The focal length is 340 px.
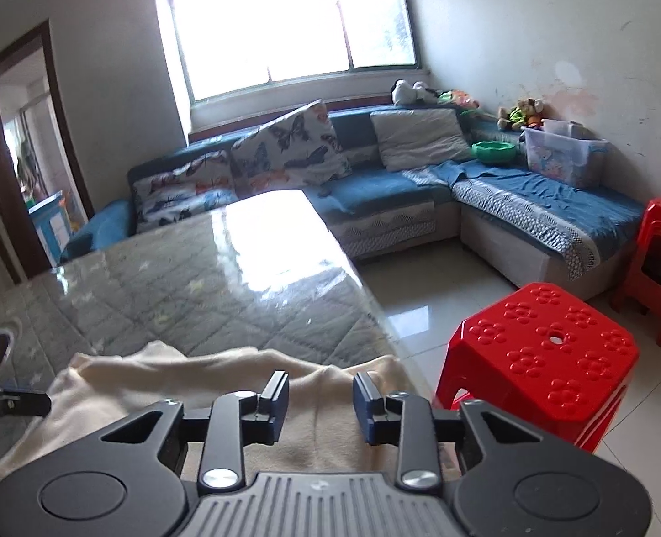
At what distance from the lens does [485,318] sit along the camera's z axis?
20.00 inches

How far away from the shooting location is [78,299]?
37.9cm

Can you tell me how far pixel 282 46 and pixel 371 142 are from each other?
127.8 cm

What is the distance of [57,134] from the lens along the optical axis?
2.968 meters

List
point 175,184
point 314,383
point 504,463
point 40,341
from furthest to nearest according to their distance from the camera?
1. point 175,184
2. point 40,341
3. point 314,383
4. point 504,463

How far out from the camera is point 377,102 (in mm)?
2355

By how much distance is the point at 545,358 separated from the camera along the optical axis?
0.409 meters

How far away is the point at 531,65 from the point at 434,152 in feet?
2.894

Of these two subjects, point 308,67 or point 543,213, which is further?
point 308,67

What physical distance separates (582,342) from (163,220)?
5.744 ft

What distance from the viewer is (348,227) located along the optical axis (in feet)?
5.006

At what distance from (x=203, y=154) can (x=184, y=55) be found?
1195mm

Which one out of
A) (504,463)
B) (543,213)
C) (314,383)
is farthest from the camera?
(543,213)

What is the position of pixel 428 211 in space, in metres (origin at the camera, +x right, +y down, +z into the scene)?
(0.468, -0.279, 1.563)

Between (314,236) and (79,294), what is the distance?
0.354 meters

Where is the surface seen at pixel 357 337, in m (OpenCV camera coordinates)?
(0.019, 0.048, 0.235)

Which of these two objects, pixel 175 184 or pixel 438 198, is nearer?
pixel 438 198

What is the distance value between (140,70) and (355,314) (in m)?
2.208

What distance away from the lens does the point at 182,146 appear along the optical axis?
1907 millimetres

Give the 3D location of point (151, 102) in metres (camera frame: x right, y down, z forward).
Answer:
(-1.092, -1.062, 1.724)

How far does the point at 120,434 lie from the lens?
6.4 centimetres

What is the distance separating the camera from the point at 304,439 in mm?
137
